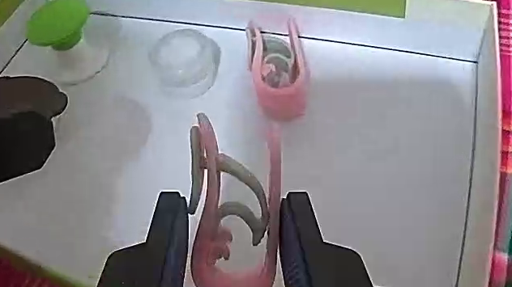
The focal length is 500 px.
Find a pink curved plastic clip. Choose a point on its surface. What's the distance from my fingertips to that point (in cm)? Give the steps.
Where the fingertips would meet: pixel (231, 220), depth ≈ 12.9 cm
Pink curved plastic clip: pixel (278, 64), depth ≈ 20.1 cm
Forward = object depth - fingertip depth = 20.1 - 12.9 = 7.2 cm
Right of the fingertips ≈ 1.9 cm
Down from the fingertips ≈ -4.4 cm
Straight-line distance = √(forward² + right² + down²) = √(7.2² + 1.9² + (-4.4)²) = 8.6 cm
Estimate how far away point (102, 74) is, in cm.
24.0
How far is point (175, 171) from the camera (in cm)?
19.5
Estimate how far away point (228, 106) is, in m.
0.21
